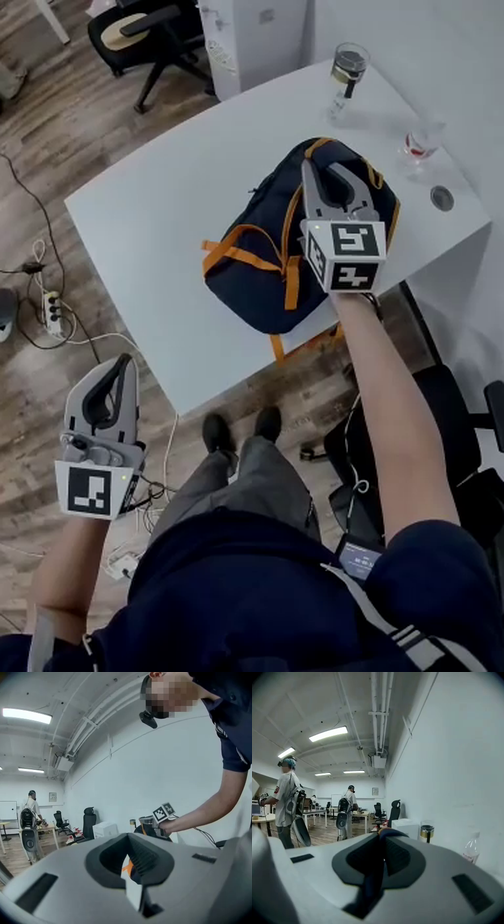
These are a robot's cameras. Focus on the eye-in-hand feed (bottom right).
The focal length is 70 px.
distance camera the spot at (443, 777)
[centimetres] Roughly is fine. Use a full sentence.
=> The spot at (443, 777) lies at roughly 44 cm from the camera.
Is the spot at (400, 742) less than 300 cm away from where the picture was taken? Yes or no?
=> yes
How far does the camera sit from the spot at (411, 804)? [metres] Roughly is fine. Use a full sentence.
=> From the lens, the spot at (411, 804) is about 1.05 m away.
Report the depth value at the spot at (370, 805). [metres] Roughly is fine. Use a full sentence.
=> The z-distance from the camera to the spot at (370, 805) is 4.98 m.
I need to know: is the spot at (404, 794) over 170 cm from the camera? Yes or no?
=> no
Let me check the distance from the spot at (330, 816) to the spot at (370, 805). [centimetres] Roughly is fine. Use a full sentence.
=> The real-world distance between the spot at (330, 816) and the spot at (370, 805) is approximately 329 cm.
